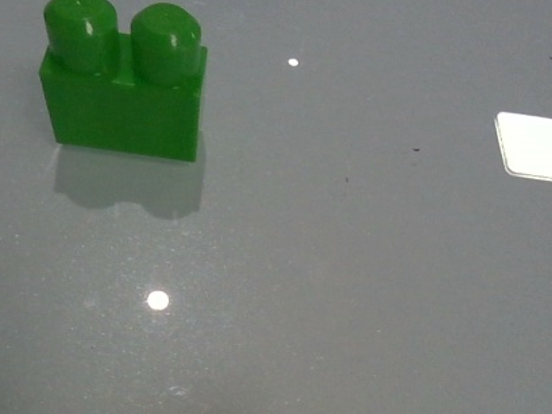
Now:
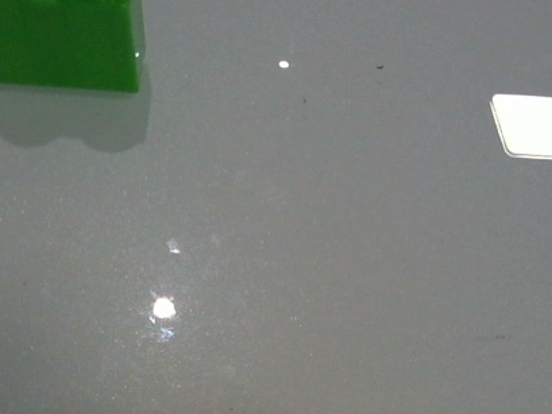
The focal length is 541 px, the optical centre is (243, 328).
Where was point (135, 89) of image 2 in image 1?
[193, 159]
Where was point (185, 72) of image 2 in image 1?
[237, 143]
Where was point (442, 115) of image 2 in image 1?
[470, 204]
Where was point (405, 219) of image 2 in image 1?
[431, 305]
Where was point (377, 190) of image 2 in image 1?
[407, 275]
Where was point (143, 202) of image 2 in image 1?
[194, 272]
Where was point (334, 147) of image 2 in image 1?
[370, 229]
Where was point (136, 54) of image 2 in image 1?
[198, 130]
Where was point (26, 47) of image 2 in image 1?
[97, 118]
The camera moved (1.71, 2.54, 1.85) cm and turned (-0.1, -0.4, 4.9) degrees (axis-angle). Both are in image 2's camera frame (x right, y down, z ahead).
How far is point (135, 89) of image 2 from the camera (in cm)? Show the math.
Match in image 1: (193, 159)
Lens distortion: small
Corrected for the turn = (193, 159) rotated by (0.1, 0.4, -4.9) degrees = (182, 163)
Parallax in y = 163 - 89 = 74 px
Pixels from centre = 163 - 328 = -165 px
Depth = (focal length × move down - pixels from centre × move ahead) / parallax = (541 × 2.54 - (-165) × 1.85) / 74 = (1374.14 - (-305.25)) / 74 = 1679.39 / 74 = 22.7 cm
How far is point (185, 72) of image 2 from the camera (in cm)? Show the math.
Match in image 1: (237, 143)
Lens distortion: small
Corrected for the turn = (237, 143) rotated by (0.1, 0.4, -4.9) degrees = (225, 143)
Parallax in y = 143 - 72 = 71 px
Pixels from centre = 143 - 328 = -185 px
Depth = (focal length × move down - pixels from centre × move ahead) / parallax = (541 × 2.54 - (-185) × 1.85) / 71 = (1374.14 - (-342.25)) / 71 = 1716.39 / 71 = 24.2 cm
